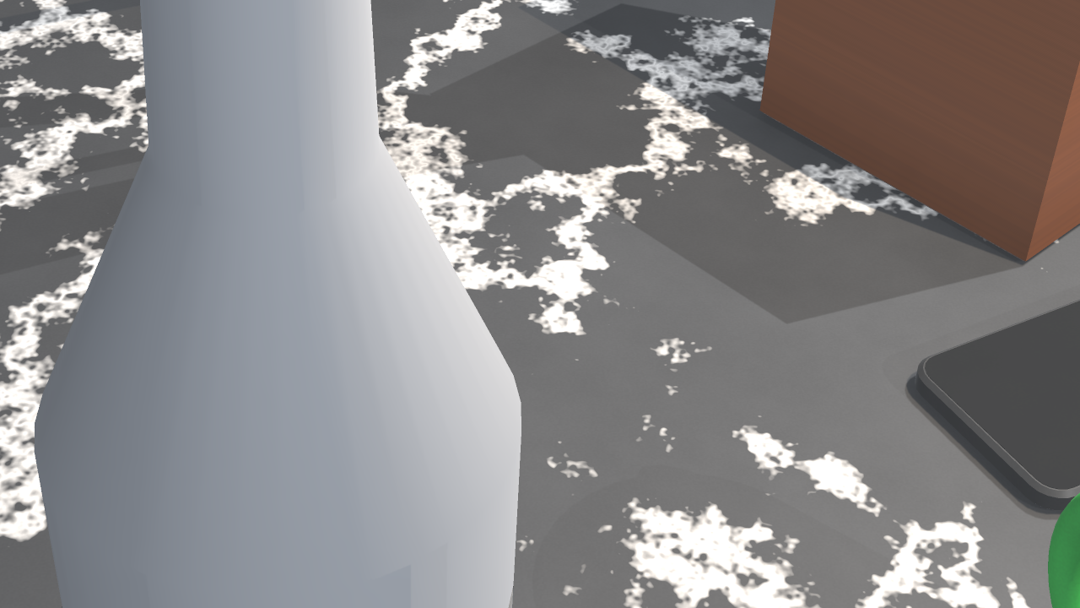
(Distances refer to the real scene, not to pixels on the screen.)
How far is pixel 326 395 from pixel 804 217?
414 millimetres

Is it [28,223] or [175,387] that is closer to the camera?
[175,387]

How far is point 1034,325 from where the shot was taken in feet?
1.957

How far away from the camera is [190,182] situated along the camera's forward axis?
0.247 metres

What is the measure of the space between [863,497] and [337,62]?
0.341 metres

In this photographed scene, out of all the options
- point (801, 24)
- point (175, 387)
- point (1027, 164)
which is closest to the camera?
point (175, 387)

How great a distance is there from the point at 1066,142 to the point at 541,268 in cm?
17.7

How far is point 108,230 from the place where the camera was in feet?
2.055

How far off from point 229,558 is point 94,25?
1.653 ft

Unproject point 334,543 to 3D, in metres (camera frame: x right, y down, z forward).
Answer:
(-0.029, 0.034, 0.263)

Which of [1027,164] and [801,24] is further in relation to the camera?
[801,24]

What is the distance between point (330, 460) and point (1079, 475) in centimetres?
34.3

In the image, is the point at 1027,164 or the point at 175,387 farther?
the point at 1027,164

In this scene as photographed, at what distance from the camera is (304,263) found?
25.0cm

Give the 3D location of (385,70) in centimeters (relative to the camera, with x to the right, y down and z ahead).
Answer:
(-5.9, -9.0, 71.0)

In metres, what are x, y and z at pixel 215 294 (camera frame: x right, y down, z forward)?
(-0.044, -0.001, 0.251)

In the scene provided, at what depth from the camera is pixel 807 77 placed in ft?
2.202

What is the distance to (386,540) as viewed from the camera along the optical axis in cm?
26.6

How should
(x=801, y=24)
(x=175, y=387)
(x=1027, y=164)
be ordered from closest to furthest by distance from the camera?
(x=175, y=387), (x=1027, y=164), (x=801, y=24)

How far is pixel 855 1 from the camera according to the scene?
0.639 meters

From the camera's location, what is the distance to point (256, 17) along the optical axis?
0.229 m

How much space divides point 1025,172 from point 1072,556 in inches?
7.35

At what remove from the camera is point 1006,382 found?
1.885 ft
